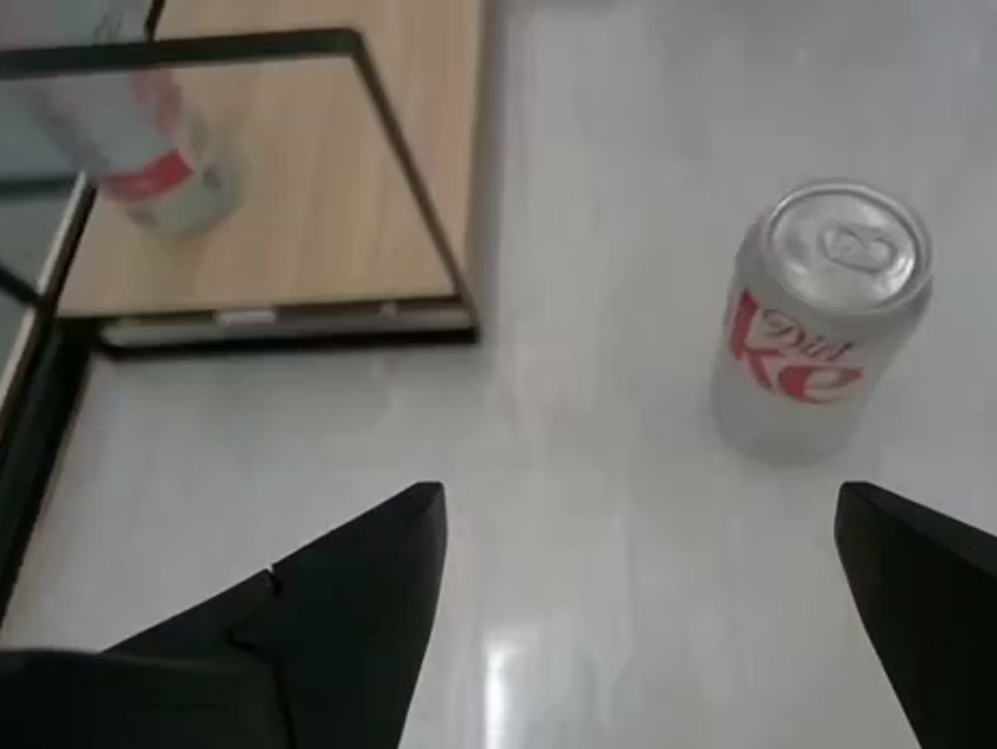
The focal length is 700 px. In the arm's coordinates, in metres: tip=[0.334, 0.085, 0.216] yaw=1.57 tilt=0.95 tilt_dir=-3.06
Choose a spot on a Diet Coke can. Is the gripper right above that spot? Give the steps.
Diet Coke can: at (817, 322)
Where the gripper would land: (662, 730)
Error right in the picture ~ 0.059 m
Error up in the picture ~ 0.099 m
Picture right, in the arm's axes = (cos(yaw), sin(yaw)) = (cos(1.57), sin(1.57)) = (0.001, 1.000)
Picture up, in the arm's axes = (-sin(yaw), cos(yaw)) = (-1.000, 0.001)
Move = error right * picture right + error up * picture up = 0.059 * (0.001, 1.000) + 0.099 * (-1.000, 0.001) = (-0.099, 0.059) m
Target = tip + move = (0.334, 0.085) + (-0.099, 0.059) = (0.235, 0.144) m
Length of the move = sqrt((-0.099)**2 + 0.059**2) = 0.115 m
Lined up (within 0.02 m)? 0.115 >= 0.02, so no
